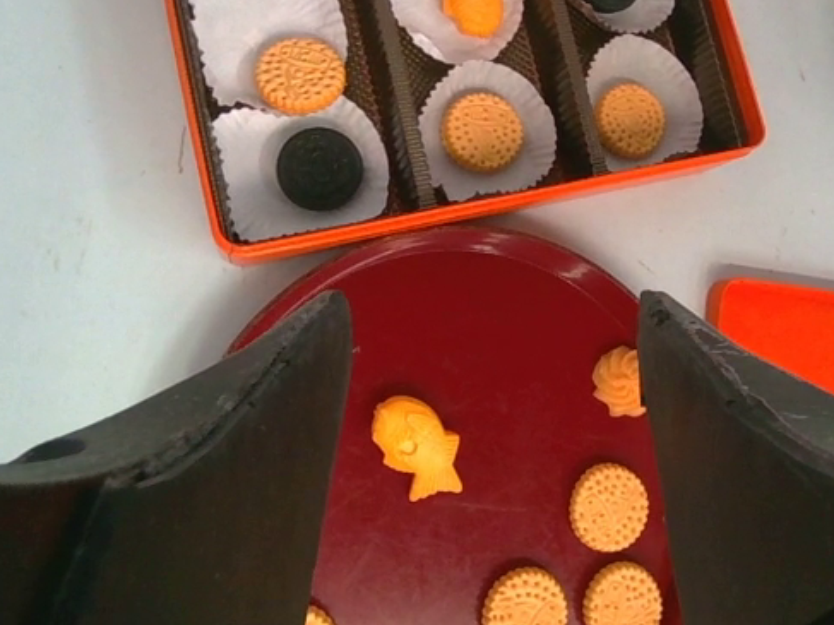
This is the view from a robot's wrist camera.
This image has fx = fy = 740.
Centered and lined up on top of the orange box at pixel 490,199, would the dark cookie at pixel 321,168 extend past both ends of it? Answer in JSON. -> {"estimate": "no"}
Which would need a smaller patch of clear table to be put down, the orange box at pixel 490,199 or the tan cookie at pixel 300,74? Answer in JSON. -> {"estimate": "the tan cookie"}
